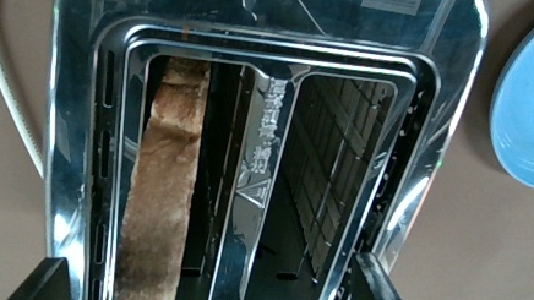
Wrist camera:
Prompt: Can the camera see the toast right now?
Response: yes

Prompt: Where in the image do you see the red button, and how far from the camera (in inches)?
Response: The camera can't see the red button from here.

